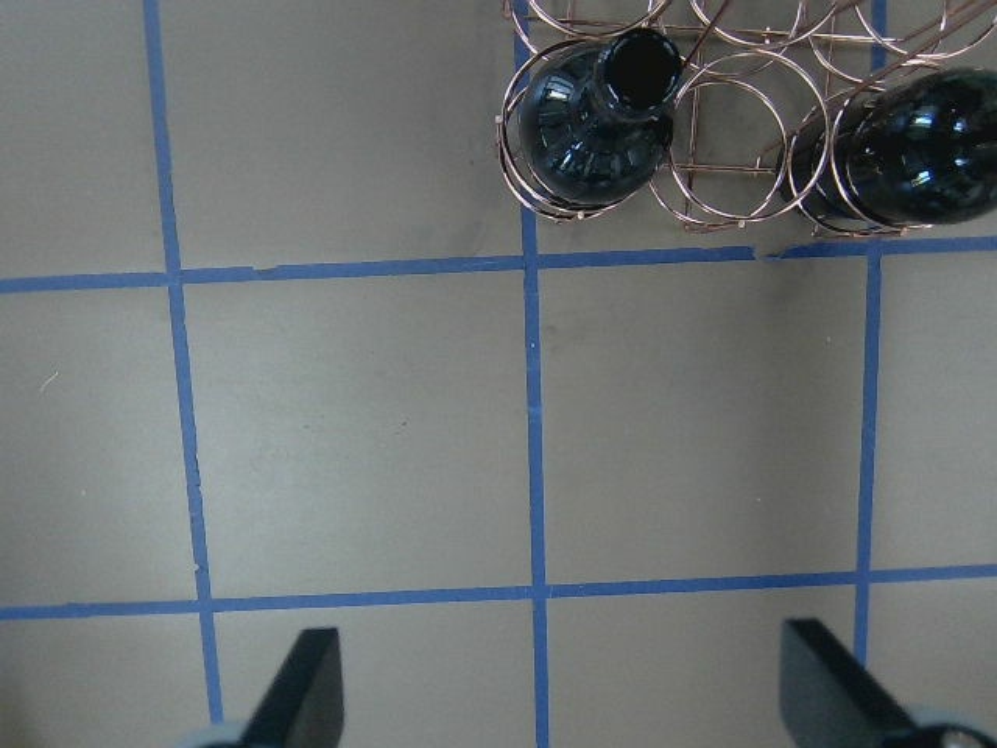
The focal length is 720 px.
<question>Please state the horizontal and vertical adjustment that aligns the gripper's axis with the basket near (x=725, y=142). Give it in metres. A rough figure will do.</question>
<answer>Needs 0.14 metres right and 0.18 metres up to point at the basket near (x=725, y=142).</answer>
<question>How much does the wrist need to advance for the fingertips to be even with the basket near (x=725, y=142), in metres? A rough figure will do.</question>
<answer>0.34 metres more.</answer>
